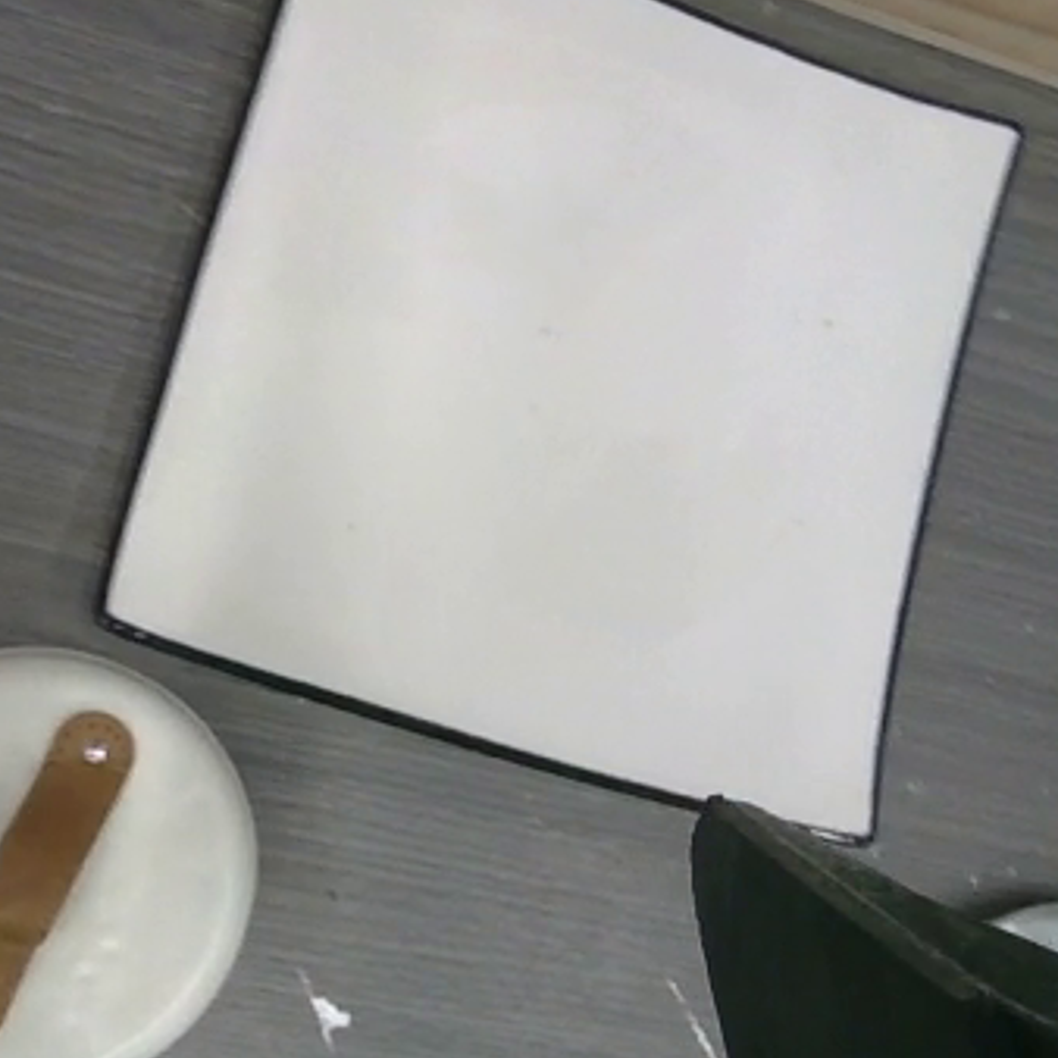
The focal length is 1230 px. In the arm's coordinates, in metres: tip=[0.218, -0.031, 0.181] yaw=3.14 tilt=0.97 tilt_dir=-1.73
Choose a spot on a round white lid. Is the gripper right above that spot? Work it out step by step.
Round white lid: pixel (136, 959)
Where the gripper would land: (199, 784)
Error right in the image ~ -0.015 m
Error up in the image ~ -0.041 m
Image right, in the arm's axes = (cos(yaw), sin(yaw)) = (cos(3.14), sin(3.14)) = (-1.000, 0.002)
Image up, in the arm's axes = (-sin(yaw), cos(yaw)) = (-0.002, -1.000)
Move = error right * image right + error up * image up = -0.015 * (-1.000, 0.002) + (-0.041) * (-0.002, -1.000) = (0.015, 0.041) m
Target = tip + move = (0.218, -0.031) + (0.015, 0.041) = (0.233, 0.010) m
Distance to move = sqrt(0.015**2 + 0.041**2) = 0.044 m
Lined up (within 0.02 m)? 0.044 >= 0.02, so no
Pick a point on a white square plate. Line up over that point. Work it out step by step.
White square plate: pixel (552, 411)
Where the gripper would land: (199, 784)
Error right in the image ~ 0.093 m
Error up in the image ~ 0.099 m
Image right, in the arm's axes = (cos(yaw), sin(yaw)) = (cos(3.14), sin(3.14)) = (-1.000, 0.002)
Image up, in the arm's axes = (-sin(yaw), cos(yaw)) = (-0.002, -1.000)
Move = error right * image right + error up * image up = 0.093 * (-1.000, 0.002) + 0.099 * (-0.002, -1.000) = (-0.093, -0.099) m
Target = tip + move = (0.218, -0.031) + (-0.093, -0.099) = (0.125, -0.130) m
Distance to move = sqrt((-0.093)**2 + (-0.099)**2) = 0.136 m
Already lined up (within 0.02 m)? 0.136 >= 0.02, so no
